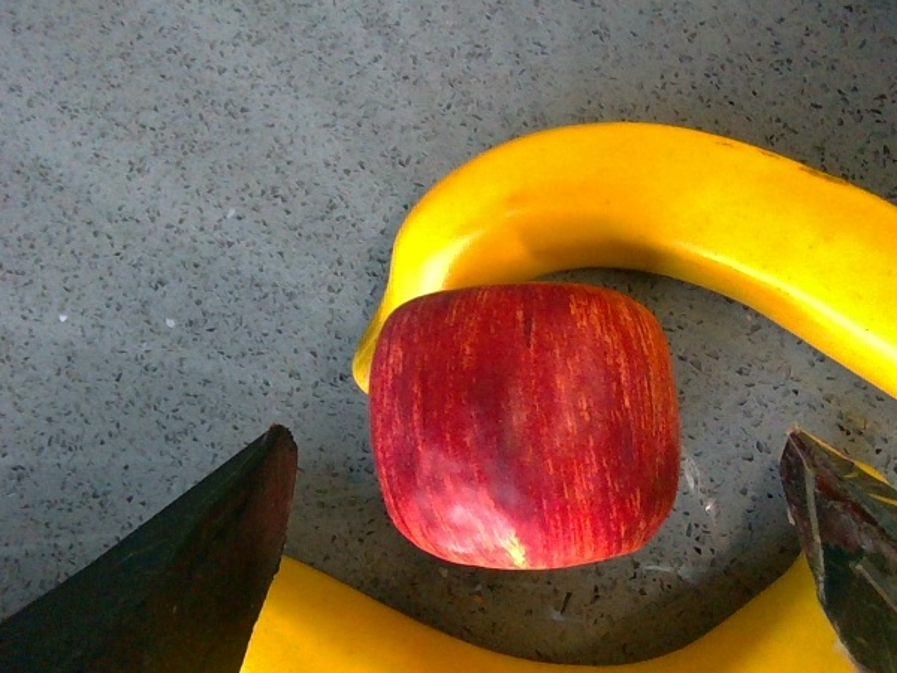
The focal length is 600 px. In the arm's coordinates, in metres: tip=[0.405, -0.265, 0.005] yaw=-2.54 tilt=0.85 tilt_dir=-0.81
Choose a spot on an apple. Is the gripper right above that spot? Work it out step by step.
Apple: at (523, 400)
Where the gripper would land: (532, 451)
Error right in the image ≈ -0.001 m
Error up in the image ≈ 0.009 m
Image right, in the arm's axes = (cos(yaw), sin(yaw)) = (cos(-2.54), sin(-2.54)) = (-0.824, -0.566)
Image up, in the arm's axes = (-sin(yaw), cos(yaw)) = (0.566, -0.824)
Move = error right * image right + error up * image up = -0.001 * (-0.824, -0.566) + 0.009 * (0.566, -0.824) = (0.006, -0.007) m
New position = tip + move = (0.405, -0.265) + (0.006, -0.007) = (0.411, -0.272) m
Length of the move = sqrt(0.006^2 + (-0.007)^2) = 0.009 m
Lined up (within 0.02 m)? 0.009 < 0.02, so yes
